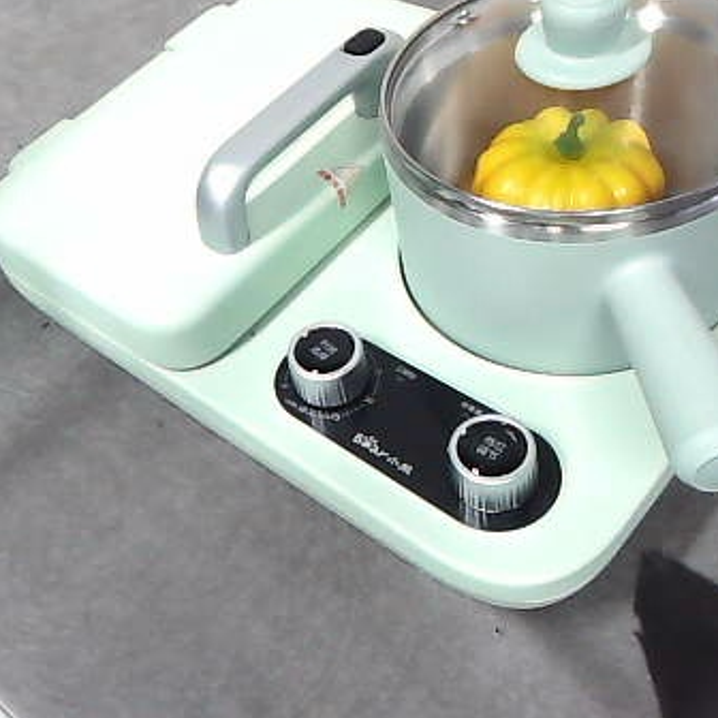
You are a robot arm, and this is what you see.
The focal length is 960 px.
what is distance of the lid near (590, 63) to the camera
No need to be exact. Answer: That's 352mm.
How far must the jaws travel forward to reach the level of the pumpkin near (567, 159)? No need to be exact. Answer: Roughly 307mm ahead of the tips.
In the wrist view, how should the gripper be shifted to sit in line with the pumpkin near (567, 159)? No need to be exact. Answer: The move is 119mm right and 2mm up.
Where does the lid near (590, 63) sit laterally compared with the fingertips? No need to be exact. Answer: That's 110mm right.
